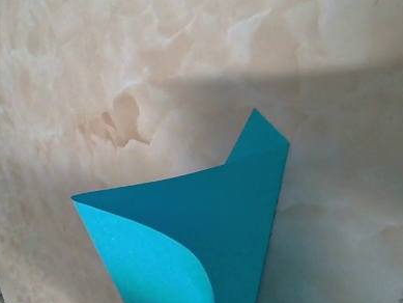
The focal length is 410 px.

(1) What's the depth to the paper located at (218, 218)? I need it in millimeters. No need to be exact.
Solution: 118 mm
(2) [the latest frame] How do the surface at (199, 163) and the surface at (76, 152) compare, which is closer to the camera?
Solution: The surface at (199, 163)
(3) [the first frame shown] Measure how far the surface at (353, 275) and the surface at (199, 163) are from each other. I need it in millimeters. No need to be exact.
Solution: 78 mm
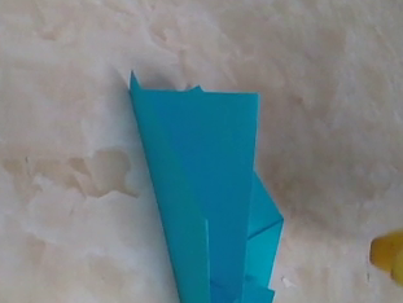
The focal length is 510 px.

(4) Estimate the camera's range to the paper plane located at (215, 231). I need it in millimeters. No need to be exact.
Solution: 248 mm
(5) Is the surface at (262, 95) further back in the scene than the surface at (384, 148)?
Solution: Nope
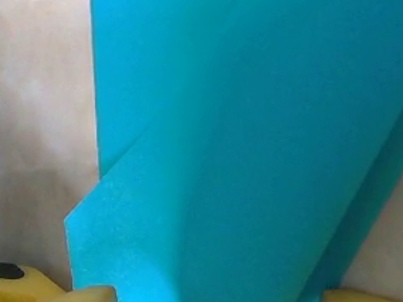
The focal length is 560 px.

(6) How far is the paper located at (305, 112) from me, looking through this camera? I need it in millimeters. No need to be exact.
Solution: 78 mm
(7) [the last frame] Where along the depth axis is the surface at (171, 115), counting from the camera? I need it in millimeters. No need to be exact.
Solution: 99 mm
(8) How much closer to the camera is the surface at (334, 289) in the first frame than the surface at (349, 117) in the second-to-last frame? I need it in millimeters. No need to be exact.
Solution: 360 mm
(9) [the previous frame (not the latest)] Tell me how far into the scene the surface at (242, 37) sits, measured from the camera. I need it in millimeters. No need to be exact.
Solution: 396 mm
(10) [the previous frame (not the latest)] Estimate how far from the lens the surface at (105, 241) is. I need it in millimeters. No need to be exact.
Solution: 252 mm
